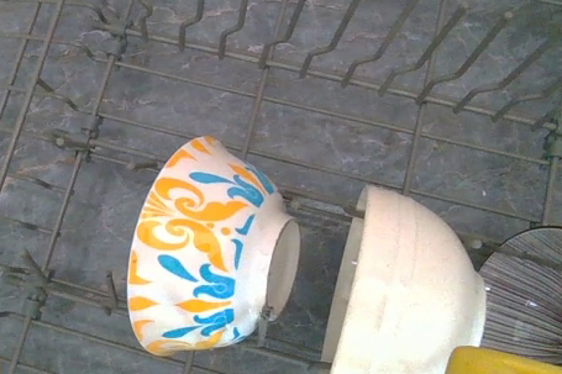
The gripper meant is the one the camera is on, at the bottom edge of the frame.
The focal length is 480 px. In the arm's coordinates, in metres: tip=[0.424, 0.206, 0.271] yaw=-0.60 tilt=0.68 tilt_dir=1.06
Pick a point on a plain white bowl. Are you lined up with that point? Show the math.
Plain white bowl: at (405, 306)
Where the gripper would land if it went straight down: (241, 329)
Gap right in the picture ~ 0.069 m
Gap up in the picture ~ 0.011 m
Picture right, in the arm's axes = (cos(yaw), sin(yaw)) = (cos(-0.60), sin(-0.60)) = (0.825, -0.565)
Picture up, in the arm's axes = (-sin(yaw), cos(yaw)) = (0.565, 0.825)
Move = gap right * picture right + gap up * picture up = 0.069 * (0.825, -0.565) + 0.011 * (0.565, 0.825) = (0.063, -0.030) m
Target = tip + move = (0.424, 0.206) + (0.063, -0.030) = (0.487, 0.176) m
Distance to move = sqrt(0.063**2 + (-0.030)**2) = 0.070 m
Lined up (within 0.02 m)? 0.070 >= 0.02, so no
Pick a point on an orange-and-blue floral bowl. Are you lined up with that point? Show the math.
Orange-and-blue floral bowl: at (190, 245)
Where the gripper would land if it went straight down: (241, 329)
Gap right in the picture ~ -0.022 m
Gap up in the picture ~ 0.037 m
Picture right, in the arm's axes = (cos(yaw), sin(yaw)) = (cos(-0.60), sin(-0.60)) = (0.825, -0.565)
Picture up, in the arm's axes = (-sin(yaw), cos(yaw)) = (0.565, 0.825)
Move = gap right * picture right + gap up * picture up = -0.022 * (0.825, -0.565) + 0.037 * (0.565, 0.825) = (0.003, 0.043) m
Target = tip + move = (0.424, 0.206) + (0.003, 0.043) = (0.427, 0.249) m
Distance to move = sqrt(0.003**2 + 0.043**2) = 0.043 m
Lined up (within 0.02 m)? 0.043 >= 0.02, so no
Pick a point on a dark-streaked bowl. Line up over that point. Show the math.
Dark-streaked bowl: at (553, 298)
Where the gripper would land if it went straight down: (241, 329)
Gap right in the picture ~ 0.179 m
Gap up in the picture ~ 0.013 m
Picture right, in the arm's axes = (cos(yaw), sin(yaw)) = (cos(-0.60), sin(-0.60)) = (0.825, -0.565)
Picture up, in the arm's axes = (-sin(yaw), cos(yaw)) = (0.565, 0.825)
Move = gap right * picture right + gap up * picture up = 0.179 * (0.825, -0.565) + 0.013 * (0.565, 0.825) = (0.155, -0.090) m
Target = tip + move = (0.424, 0.206) + (0.155, -0.090) = (0.579, 0.116) m
Distance to move = sqrt(0.155**2 + (-0.090)**2) = 0.179 m
Lined up to begin with (within 0.02 m)? 0.179 >= 0.02, so no
